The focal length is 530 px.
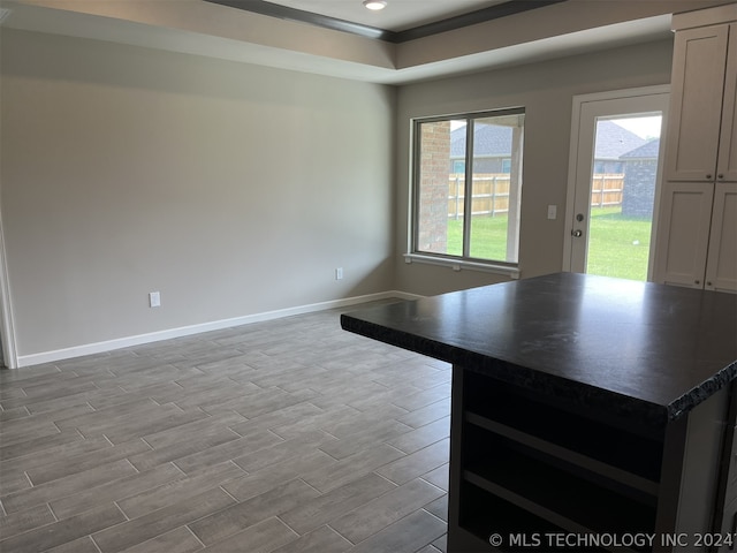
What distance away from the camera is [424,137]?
5.98 meters

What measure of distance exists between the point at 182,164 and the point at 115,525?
3176 mm

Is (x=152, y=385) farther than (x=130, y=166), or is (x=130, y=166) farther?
(x=130, y=166)

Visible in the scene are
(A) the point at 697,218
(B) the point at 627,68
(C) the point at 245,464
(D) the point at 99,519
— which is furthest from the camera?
(B) the point at 627,68

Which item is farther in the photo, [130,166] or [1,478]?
[130,166]

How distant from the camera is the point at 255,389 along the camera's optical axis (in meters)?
3.55

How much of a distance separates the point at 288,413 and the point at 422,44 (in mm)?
3435

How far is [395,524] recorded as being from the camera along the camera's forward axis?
84.7 inches

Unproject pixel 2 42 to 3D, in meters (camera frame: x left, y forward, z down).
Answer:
(2.50, 3.63, -1.60)

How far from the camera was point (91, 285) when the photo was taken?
4.21m

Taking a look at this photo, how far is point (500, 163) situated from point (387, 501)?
3.85 meters

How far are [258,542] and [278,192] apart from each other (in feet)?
12.2

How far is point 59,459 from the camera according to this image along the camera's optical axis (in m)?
2.67

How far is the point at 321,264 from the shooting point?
570 centimetres

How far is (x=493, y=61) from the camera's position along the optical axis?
468 centimetres

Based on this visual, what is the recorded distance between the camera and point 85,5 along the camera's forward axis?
3293mm

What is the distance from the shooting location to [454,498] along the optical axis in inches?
64.2

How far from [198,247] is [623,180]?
3.64m

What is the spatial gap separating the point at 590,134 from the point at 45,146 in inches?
167

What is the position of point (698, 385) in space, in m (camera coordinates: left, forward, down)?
(-0.68, 1.09, 0.22)

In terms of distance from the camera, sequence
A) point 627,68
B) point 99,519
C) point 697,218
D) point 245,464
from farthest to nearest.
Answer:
point 627,68 → point 697,218 → point 245,464 → point 99,519

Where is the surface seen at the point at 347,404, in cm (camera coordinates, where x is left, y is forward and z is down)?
(13, 331, 80)

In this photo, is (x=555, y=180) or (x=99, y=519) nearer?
(x=99, y=519)
